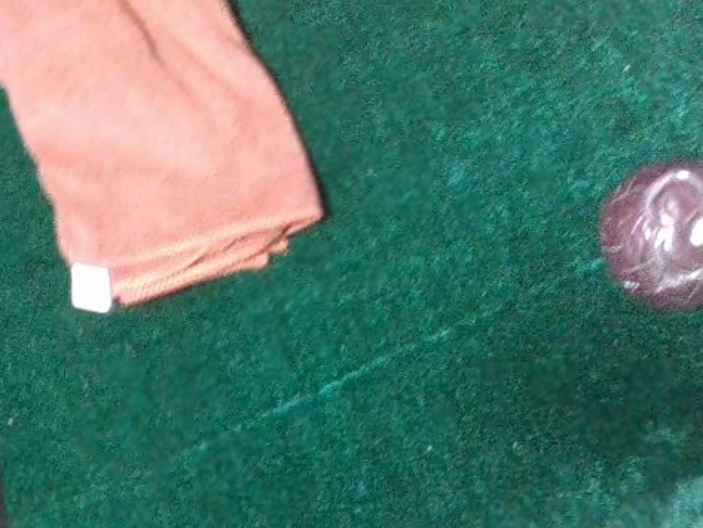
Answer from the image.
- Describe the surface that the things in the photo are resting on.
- They are on a green, carpet-like surface with a faint pale line running across it.
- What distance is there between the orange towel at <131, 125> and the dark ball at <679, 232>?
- Approx. 22.4 centimetres
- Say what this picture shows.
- A folded orange towel with a white tag lies at the upper left, and a shiny, dark purplish round object is partly cut off at the right edge, both on a green surface.
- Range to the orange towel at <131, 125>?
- Approx. 37.1 centimetres
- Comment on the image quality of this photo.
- The image is somewhat blurry and grainy, with bright reflections on the shiny round object.
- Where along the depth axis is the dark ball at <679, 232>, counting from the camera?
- Approx. 35.9 centimetres
